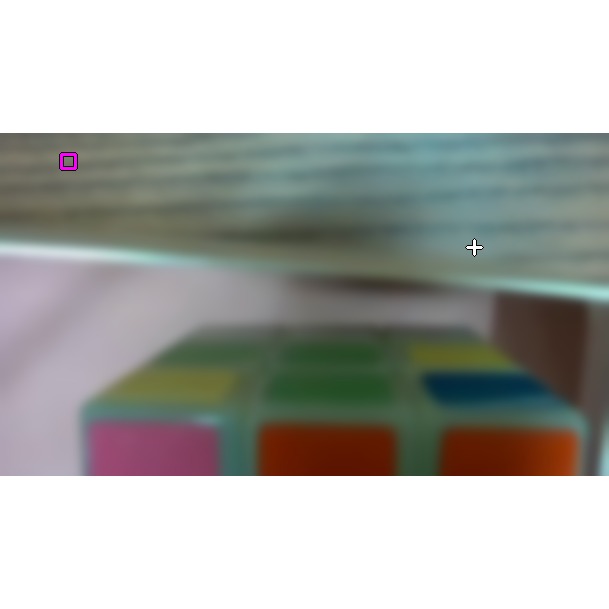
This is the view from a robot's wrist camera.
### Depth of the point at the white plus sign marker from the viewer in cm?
It's roughly 18.2 cm from the lens.

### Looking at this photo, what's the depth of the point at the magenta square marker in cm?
The depth is 19.2 cm.

